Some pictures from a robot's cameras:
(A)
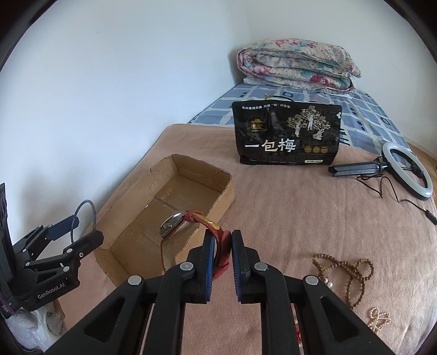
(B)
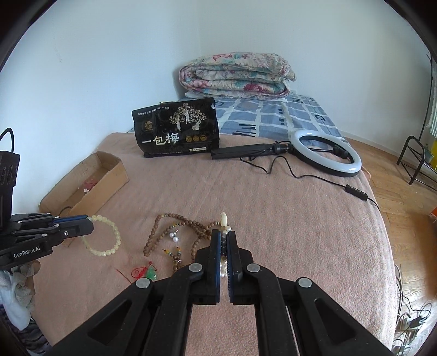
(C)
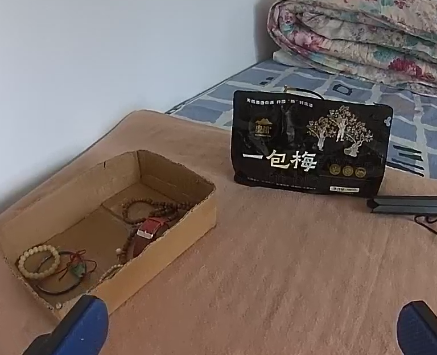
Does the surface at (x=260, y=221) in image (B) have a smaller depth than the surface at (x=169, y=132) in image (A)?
yes
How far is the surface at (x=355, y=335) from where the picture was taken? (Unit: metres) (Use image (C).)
approx. 0.321 m
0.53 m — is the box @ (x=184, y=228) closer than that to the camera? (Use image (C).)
yes
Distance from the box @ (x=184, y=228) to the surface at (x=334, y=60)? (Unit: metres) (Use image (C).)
approx. 0.938 m
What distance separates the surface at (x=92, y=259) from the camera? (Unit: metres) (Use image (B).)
approx. 0.234 m
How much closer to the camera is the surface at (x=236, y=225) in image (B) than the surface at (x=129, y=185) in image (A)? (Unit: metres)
0.122 m
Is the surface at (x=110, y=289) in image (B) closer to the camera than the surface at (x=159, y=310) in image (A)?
no
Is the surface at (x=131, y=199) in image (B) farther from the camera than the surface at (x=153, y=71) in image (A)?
no
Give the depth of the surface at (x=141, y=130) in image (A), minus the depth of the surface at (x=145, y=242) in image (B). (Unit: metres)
0.196 m
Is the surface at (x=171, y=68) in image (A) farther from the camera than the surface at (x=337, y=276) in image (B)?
yes
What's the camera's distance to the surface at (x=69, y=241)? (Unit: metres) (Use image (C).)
approx. 0.442 m
